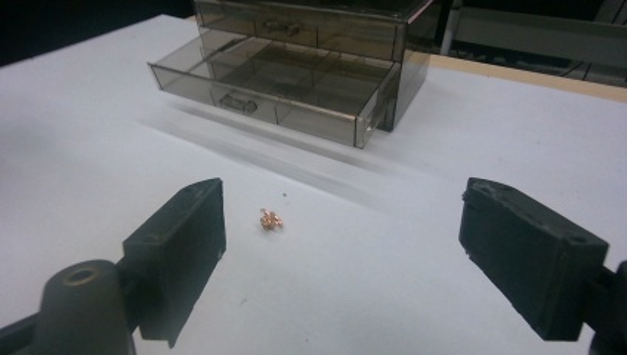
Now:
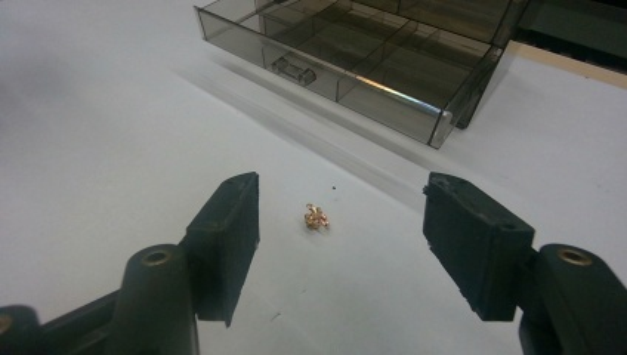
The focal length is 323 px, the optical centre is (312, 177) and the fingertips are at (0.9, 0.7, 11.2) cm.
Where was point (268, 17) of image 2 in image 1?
[215, 63]
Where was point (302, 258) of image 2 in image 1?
[261, 253]
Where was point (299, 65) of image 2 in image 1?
[242, 99]
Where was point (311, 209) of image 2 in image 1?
[265, 213]
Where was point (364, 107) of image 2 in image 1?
[300, 125]
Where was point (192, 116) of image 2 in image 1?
[156, 155]
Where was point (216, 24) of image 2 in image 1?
[168, 75]
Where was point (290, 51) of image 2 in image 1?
[233, 88]
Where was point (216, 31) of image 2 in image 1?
[169, 81]
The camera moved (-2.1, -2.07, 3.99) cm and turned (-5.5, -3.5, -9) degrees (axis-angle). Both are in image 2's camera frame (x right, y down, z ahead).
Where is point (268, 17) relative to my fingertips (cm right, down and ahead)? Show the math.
Same point in image 1: (215, 63)
Lens distortion: small
Without the rotation = (215, 63) rotated by (5.5, 3.5, 9) degrees = (254, 16)
Shift in x = 254 − 268 = -14 px
Pixels from centre = 254 − 312 = -58 px
Depth = (focal length × move right − pixels from centre × move ahead) ÷ shift = (323 × (-2.1) − (-58) × 3.99) ÷ (-14) = (-678.3 − (-231.42)) ÷ (-14) = -446.88 ÷ (-14) = 31.9 cm
Right of the camera = (x − centre x) × depth ÷ focal length = (268 − 312) × 31.9 ÷ 323 = -4.3 cm
Down from the camera = (y − centre y) × depth ÷ focal length = (17 − 177) × 31.9 ÷ 323 = -15.8 cm
Offset = (right, down, depth) − fingertips = (-4.3, -15.8, 31.9) − (0.9, 0.7, 11.2) = (-5.2, -16.5, 20.7) cm
Is that point where the fingertips would close? no
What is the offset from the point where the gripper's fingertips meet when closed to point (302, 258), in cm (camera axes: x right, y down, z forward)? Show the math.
Same point in image 1: (261, 253)
Lens distortion: small
Without the rotation = (261, 253) rotated by (5.5, 3.5, 9) degrees = (273, 213)
Shift in y = 213 − 258 = -45 px
Pixels from centre = 213 − 177 = 36 px
Depth = (focal length × move down − pixels from centre × move ahead) ÷ shift = (323 × (-2.07) − 36 × 3.99) ÷ (-45) = (-668.61 − 143.64) ÷ (-45) = -812.25 ÷ (-45) = 18.1 cm
Right of the camera = (x − centre x) × depth ÷ focal length = (302 − 312) × 18.1 ÷ 323 = -0.6 cm
Down from the camera = (y − centre y) × depth ÷ focal length = (258 − 177) × 18.1 ÷ 323 = 4.5 cm
Offset = (right, down, depth) − fingertips = (-0.6, 4.5, 18.1) − (0.9, 0.7, 11.2) = (-1.5, 3.8, 6.9) cm
Is that point where the fingertips would close? no
